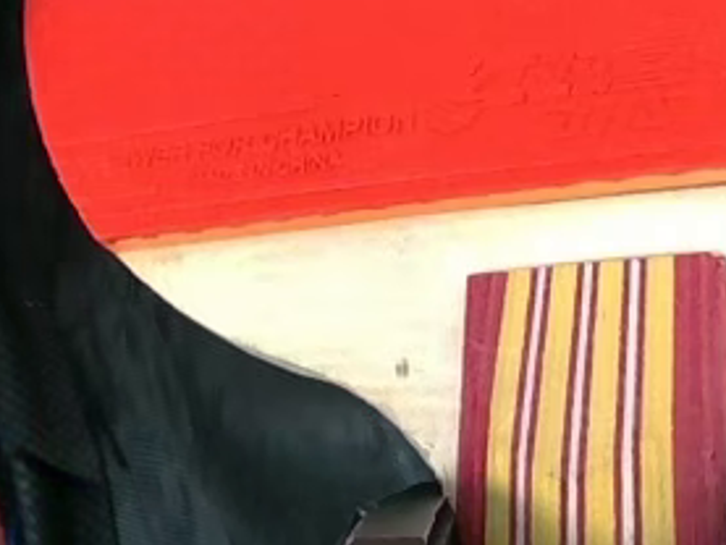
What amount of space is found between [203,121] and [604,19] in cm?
4.5

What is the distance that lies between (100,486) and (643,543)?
0.07 m

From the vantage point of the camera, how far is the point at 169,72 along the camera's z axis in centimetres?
12.1

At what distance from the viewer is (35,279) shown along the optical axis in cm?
13.3

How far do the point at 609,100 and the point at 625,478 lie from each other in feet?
0.13

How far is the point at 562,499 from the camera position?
0.09 metres

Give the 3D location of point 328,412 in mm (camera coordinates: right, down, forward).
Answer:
(-3, 15, 108)

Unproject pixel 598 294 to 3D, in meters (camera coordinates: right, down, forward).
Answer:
(0.022, 0.002, 0.095)

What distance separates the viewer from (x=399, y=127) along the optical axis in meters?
0.11

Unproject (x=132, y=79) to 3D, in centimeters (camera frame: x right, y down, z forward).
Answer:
(-2.6, -2.1, 12.2)

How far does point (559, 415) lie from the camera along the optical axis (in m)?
0.09

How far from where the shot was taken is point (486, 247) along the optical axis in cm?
10.3

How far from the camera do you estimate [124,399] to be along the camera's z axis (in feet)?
0.40

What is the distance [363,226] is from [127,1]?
0.04 m

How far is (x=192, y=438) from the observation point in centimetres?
11.5

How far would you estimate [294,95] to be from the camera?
0.382 ft

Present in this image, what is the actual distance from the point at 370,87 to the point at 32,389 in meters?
0.05
